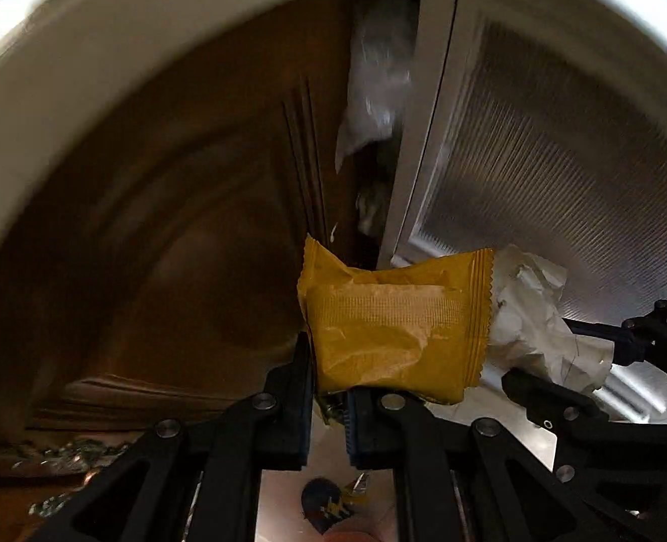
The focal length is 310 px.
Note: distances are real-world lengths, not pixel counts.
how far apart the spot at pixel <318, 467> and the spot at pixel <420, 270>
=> The estimated distance from the spot at pixel <420, 270> to the spot at pixel <318, 467> is 68.7 cm.
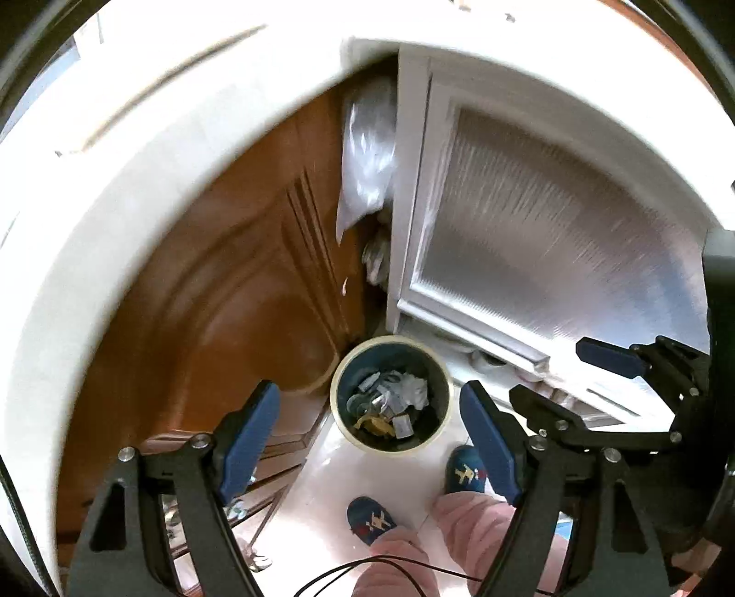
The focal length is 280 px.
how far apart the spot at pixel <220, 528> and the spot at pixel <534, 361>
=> The estimated distance from the spot at pixel <534, 361> to the spot at pixel <220, 528> is 43.3 cm.
